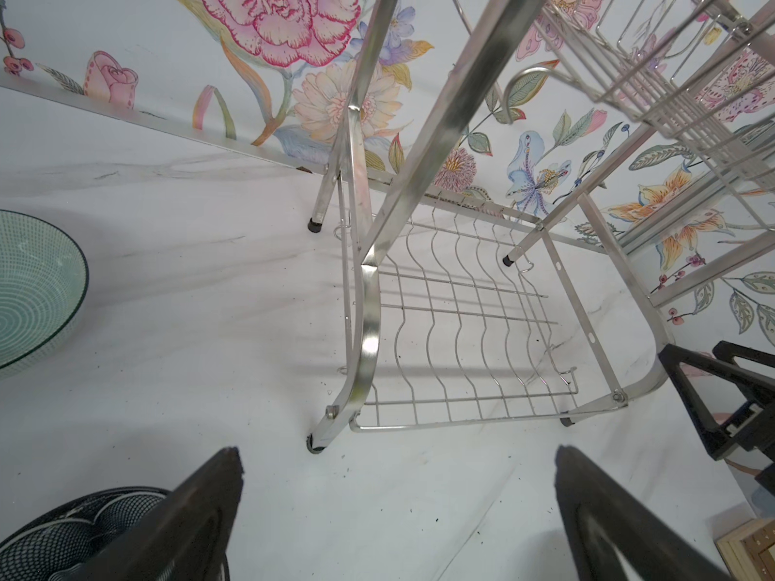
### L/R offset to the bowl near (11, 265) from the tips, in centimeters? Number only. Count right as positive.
-26.6

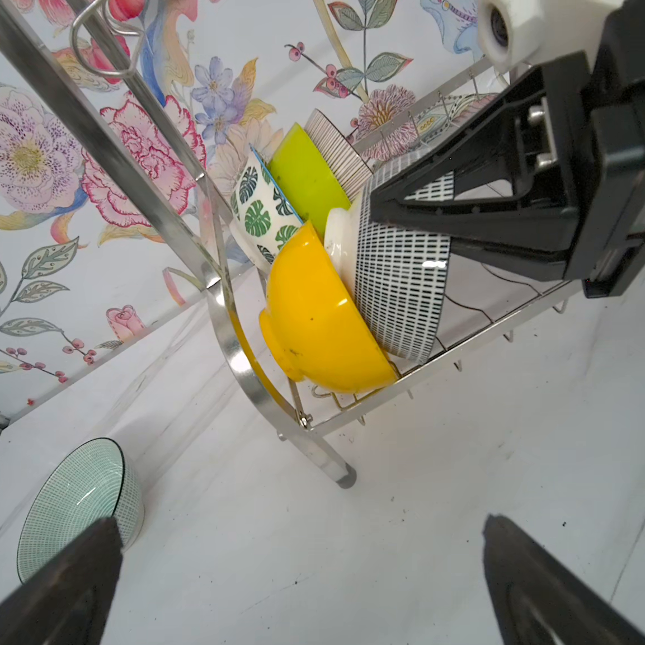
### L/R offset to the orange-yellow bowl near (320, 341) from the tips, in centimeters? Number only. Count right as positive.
1.2

